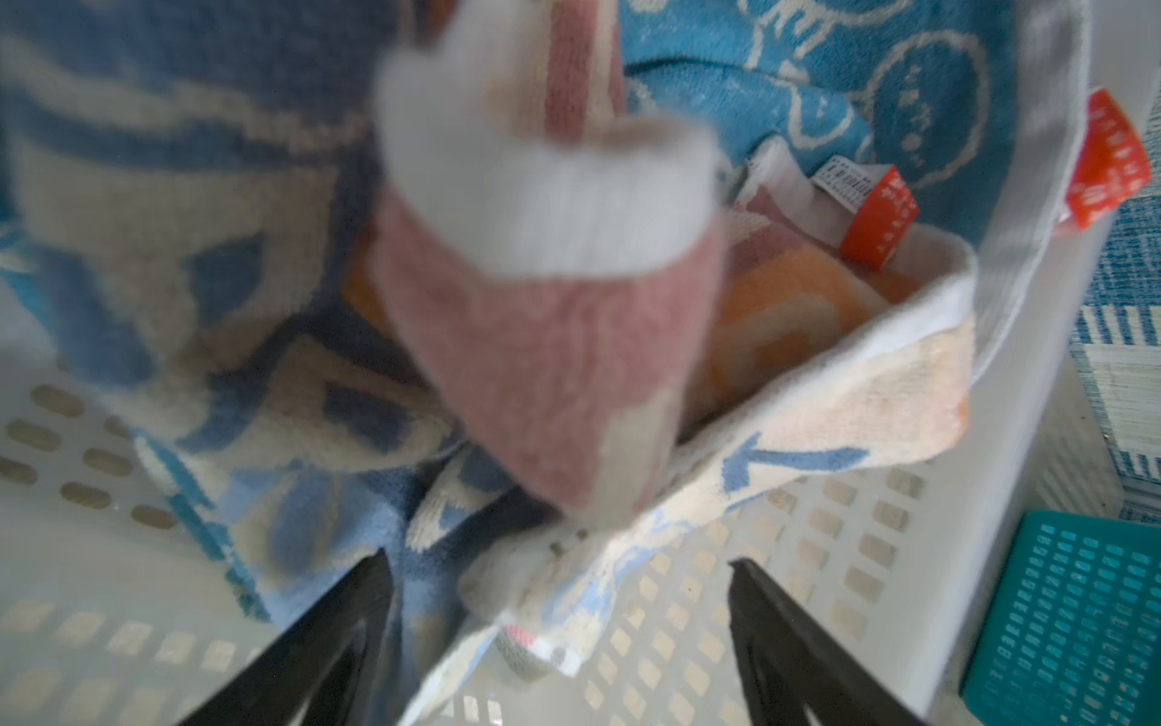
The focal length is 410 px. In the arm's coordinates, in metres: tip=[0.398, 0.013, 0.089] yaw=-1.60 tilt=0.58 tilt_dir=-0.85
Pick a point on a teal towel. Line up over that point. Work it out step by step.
Teal towel: at (784, 95)
Spot straight below the gripper: (472, 474)
Gap right in the image ≈ 0.084 m
Gap up in the image ≈ 0.124 m
Image right, in the arm's axes = (cos(yaw), sin(yaw)) = (cos(-1.60), sin(-1.60)) = (-0.029, -1.000)
Image up, in the arm's axes = (-sin(yaw), cos(yaw)) = (1.000, -0.029)
Move = gap right × image right + gap up × image up = 0.084 × (-0.029, -1.000) + 0.124 × (1.000, -0.029) = (0.122, -0.088) m
New position = tip + move = (0.398, 0.013) + (0.122, -0.088) = (0.520, -0.075) m
Distance to move = √(0.122² + (-0.088)²) = 0.150 m
Lined up before the move (within 0.02 m)? 0.150 ≥ 0.02, so no
